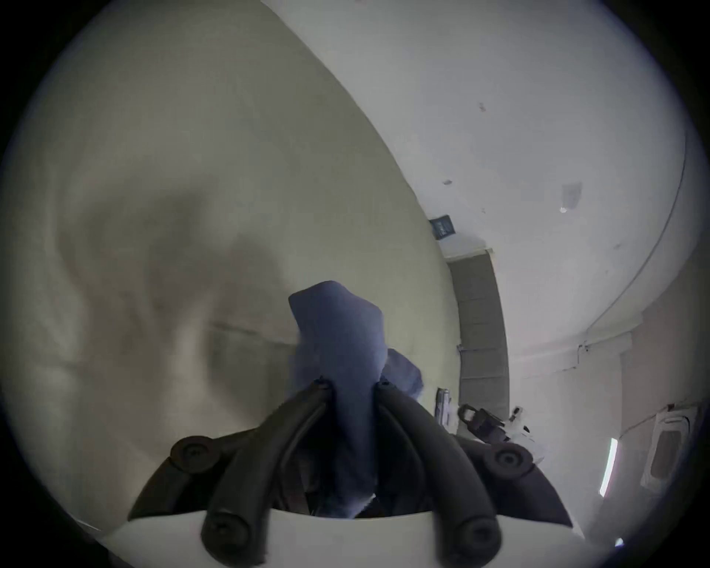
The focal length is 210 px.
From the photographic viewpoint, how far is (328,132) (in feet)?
1.247

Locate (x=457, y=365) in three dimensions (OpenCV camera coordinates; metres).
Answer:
(0.526, 0.414, 0.946)

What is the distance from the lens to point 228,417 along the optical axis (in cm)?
14.3

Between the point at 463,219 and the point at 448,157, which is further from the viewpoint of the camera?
the point at 463,219

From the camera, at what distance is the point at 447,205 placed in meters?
1.063

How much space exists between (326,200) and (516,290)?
2.169 meters

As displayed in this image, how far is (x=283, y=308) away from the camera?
0.742ft

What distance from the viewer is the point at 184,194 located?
0.461 feet

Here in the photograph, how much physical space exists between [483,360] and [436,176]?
98.1cm

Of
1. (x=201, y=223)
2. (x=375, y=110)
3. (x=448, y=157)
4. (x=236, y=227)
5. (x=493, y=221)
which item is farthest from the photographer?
(x=493, y=221)

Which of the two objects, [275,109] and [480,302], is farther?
[480,302]

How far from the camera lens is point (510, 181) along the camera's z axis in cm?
81.7

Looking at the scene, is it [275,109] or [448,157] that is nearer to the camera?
[275,109]

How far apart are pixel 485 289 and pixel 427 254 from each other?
550 millimetres

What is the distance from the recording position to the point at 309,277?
0.269 meters

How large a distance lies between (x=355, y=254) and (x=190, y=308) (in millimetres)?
286

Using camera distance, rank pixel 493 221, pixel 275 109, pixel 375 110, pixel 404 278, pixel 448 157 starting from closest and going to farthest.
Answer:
pixel 275 109
pixel 404 278
pixel 375 110
pixel 448 157
pixel 493 221

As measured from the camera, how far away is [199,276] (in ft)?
0.496

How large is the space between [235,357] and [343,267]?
8.52 inches

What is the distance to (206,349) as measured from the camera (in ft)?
0.474

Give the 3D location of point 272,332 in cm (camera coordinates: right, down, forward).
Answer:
(-8.8, 5.1, 20.7)

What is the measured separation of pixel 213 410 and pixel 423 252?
83.9cm

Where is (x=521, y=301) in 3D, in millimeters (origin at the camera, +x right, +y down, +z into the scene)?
(1863, 184, 1866)
